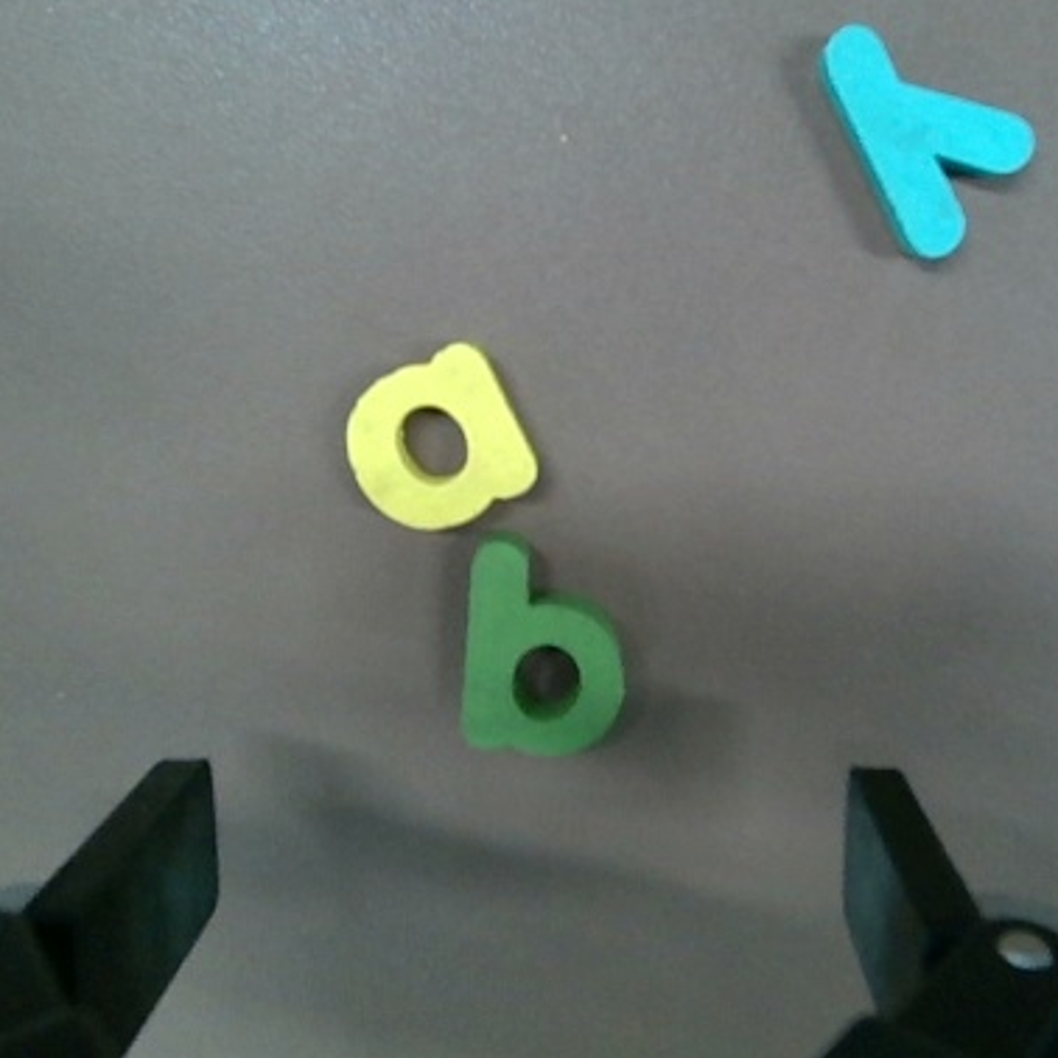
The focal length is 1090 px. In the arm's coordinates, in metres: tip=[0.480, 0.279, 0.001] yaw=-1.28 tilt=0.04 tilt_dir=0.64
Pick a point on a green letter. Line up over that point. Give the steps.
Green letter: pixel (538, 664)
Where the gripper would land: (544, 772)
Offset right in the image: about 0.000 m
Offset up in the image: about 0.018 m
Image right, in the arm's axes = (cos(yaw), sin(yaw)) = (cos(-1.28), sin(-1.28)) = (0.287, -0.958)
Image up, in the arm's axes = (-sin(yaw), cos(yaw)) = (0.958, 0.287)
Move = offset right * image right + offset up * image up = 0.000 * (0.287, -0.958) + 0.018 * (0.958, 0.287) = (0.017, 0.005) m
Goal = tip + move = (0.480, 0.279) + (0.017, 0.005) = (0.497, 0.284) m
Distance to move = sqrt(0.017^2 + 0.005^2) = 0.018 m
Lined up before the move (within 0.02 m)? 0.018 < 0.02, so yes
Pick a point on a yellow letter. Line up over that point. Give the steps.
Yellow letter: pixel (438, 438)
Where the gripper would land: (544, 772)
Offset right in the image: about -0.015 m
Offset up in the image: about 0.054 m
Image right, in the arm's axes = (cos(yaw), sin(yaw)) = (cos(-1.28), sin(-1.28)) = (0.287, -0.958)
Image up, in the arm's axes = (-sin(yaw), cos(yaw)) = (0.958, 0.287)
Move = offset right * image right + offset up * image up = -0.015 * (0.287, -0.958) + 0.054 * (0.958, 0.287) = (0.047, 0.030) m
Goal = tip + move = (0.480, 0.279) + (0.047, 0.030) = (0.527, 0.309) m
Distance to move = sqrt(0.047^2 + 0.030^2) = 0.056 m
Lined up before the move (within 0.02 m)? 0.056 >= 0.02, so no
